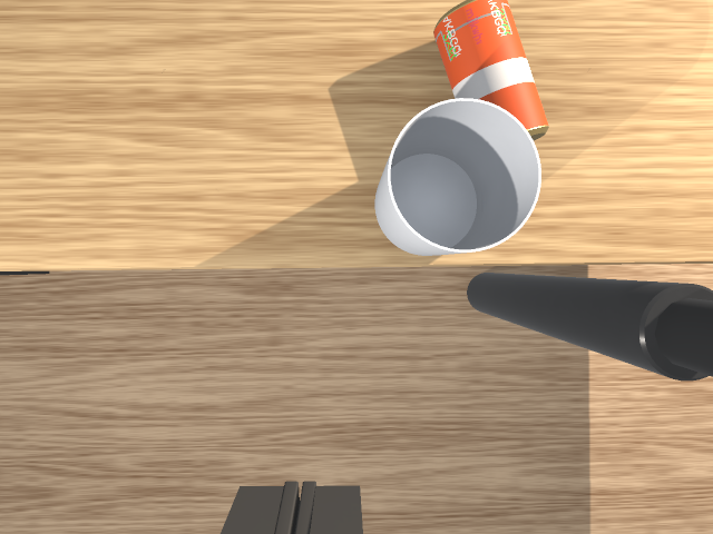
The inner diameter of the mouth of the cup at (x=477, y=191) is 3.7 inches.
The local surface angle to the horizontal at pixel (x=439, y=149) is 89 deg.
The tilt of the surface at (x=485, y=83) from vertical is 61 deg.
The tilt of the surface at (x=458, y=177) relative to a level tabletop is 0 deg.
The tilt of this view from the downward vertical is 1 deg.
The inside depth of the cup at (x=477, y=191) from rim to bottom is 5.9 inches.
